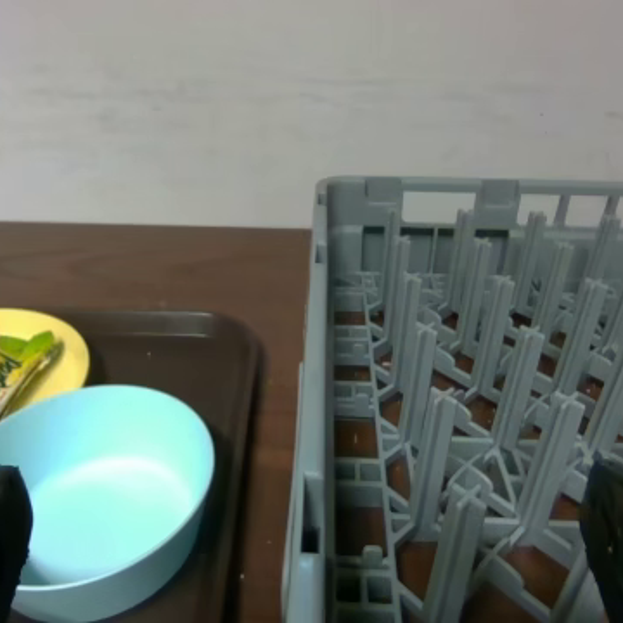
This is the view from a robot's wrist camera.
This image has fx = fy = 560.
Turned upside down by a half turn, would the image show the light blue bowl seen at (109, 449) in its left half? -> no
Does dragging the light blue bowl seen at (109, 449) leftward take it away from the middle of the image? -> yes
